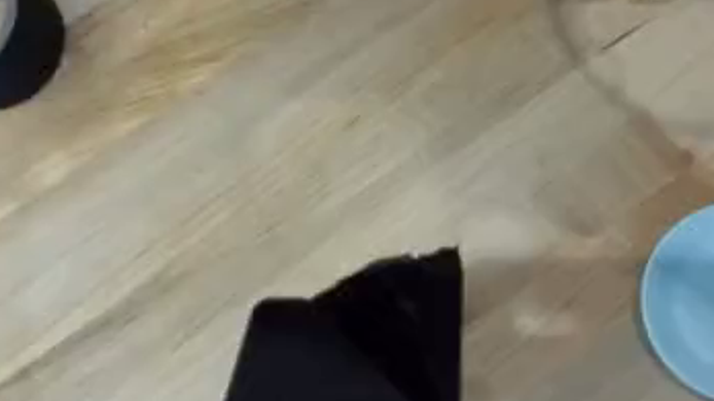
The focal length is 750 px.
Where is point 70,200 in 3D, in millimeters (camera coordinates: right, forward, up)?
(-182, 514, 0)

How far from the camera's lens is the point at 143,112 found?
514 mm

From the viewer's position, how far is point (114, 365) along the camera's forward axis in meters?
0.48

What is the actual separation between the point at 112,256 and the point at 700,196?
366 millimetres

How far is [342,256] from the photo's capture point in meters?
0.46

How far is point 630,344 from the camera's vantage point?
0.41 metres

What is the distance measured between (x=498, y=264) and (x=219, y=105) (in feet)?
0.68

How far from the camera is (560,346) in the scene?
1.388 ft

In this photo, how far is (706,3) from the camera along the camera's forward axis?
0.44 metres

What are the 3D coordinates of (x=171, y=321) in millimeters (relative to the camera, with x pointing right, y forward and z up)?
(-112, 482, -75)

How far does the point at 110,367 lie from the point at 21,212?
0.12 meters

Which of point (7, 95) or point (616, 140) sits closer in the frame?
point (616, 140)

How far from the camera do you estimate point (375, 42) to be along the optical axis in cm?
48.6

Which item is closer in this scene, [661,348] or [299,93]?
[661,348]

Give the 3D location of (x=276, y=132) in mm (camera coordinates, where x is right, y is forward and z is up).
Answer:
(-50, 490, 43)

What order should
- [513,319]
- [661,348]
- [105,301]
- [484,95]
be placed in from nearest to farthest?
[661,348], [513,319], [484,95], [105,301]

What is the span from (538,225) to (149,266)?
244 mm

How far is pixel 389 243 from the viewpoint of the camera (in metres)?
0.46

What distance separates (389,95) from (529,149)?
0.10m

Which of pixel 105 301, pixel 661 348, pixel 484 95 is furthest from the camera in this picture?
pixel 105 301

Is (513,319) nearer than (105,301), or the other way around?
(513,319)

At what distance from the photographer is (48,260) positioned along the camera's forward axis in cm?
50.9

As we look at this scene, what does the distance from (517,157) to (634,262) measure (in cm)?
9.4
